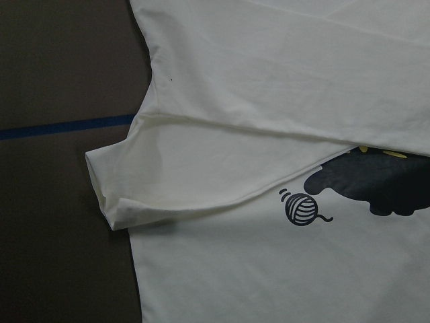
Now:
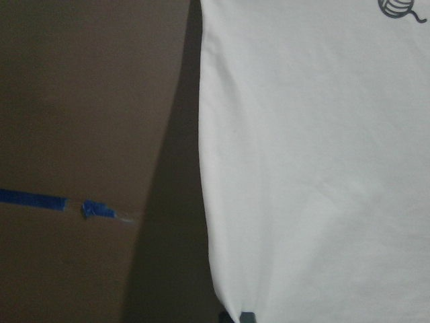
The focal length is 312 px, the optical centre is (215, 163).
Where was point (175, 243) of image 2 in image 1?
out of view
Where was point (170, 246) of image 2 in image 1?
out of view
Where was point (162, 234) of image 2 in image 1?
out of view
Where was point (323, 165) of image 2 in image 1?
out of view
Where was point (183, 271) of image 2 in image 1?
out of view
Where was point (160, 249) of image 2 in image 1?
out of view
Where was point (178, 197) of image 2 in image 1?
out of view
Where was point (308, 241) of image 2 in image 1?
out of view
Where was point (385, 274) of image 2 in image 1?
out of view
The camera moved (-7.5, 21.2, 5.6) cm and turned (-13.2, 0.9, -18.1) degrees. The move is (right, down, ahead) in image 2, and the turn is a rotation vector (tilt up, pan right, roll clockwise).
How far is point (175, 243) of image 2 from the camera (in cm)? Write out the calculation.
In image 1: out of view, so can't triangulate
Estimated depth ~ 24.4 cm
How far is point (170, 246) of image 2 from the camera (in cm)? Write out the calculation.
In image 1: out of view, so can't triangulate
Estimated depth ~ 24.4 cm
